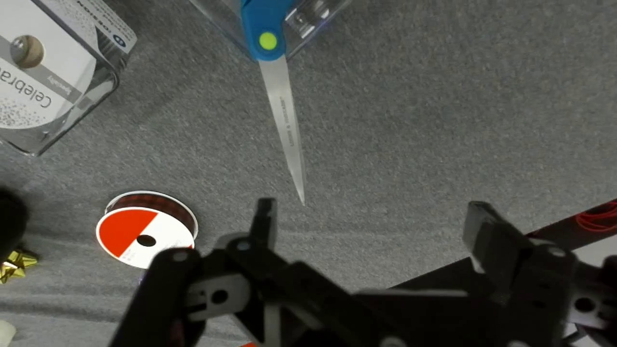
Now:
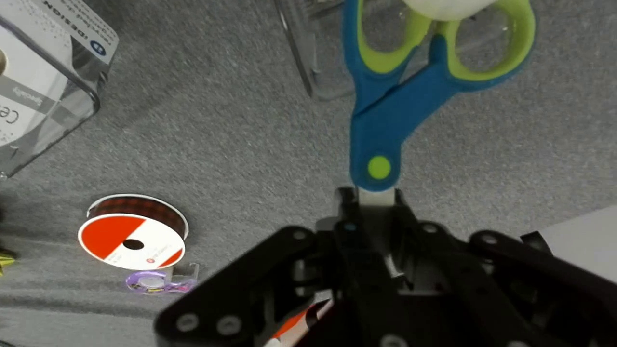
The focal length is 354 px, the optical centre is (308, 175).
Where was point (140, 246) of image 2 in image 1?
[153, 242]
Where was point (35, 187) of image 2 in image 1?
[60, 185]
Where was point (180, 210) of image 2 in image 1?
[190, 208]
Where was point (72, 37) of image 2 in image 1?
[98, 29]
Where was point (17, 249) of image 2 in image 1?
[39, 250]
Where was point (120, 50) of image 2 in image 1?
[138, 51]
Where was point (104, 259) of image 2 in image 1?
[119, 257]
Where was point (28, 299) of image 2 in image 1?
[46, 306]
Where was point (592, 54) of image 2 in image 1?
[561, 41]
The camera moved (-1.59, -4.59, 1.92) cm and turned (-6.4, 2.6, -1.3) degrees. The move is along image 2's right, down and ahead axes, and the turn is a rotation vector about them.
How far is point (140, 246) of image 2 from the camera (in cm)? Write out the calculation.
In image 1: (153, 242)
Lens distortion: small
Without the rotation = (153, 242) rotated by (6.4, -2.6, 1.3) degrees = (135, 199)
Parallax in y = 199 - 246 = -47 px
Pixels from centre = 199 - 175 = 24 px
Depth = (focal length * move down - pixels from centre * move ahead) / parallax = (354 * (-4.59) - 24 * 1.92) / (-47) = (-1624.86 - 46.08) / (-47) = -1670.94 / (-47) = 35.6 cm
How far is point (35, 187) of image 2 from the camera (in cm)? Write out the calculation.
In image 1: (60, 185)
Lens distortion: small
Without the rotation = (60, 185) rotated by (6.4, -2.6, 1.3) degrees = (34, 139)
Parallax in y = 139 - 187 = -48 px
Pixels from centre = 139 - 175 = -36 px
Depth = (focal length * move down - pixels from centre * move ahead) / parallax = (354 * (-4.59) - (-36) * 1.92) / (-48) = (-1624.86 - (-69.12)) / (-48) = -1555.74 / (-48) = 32.4 cm
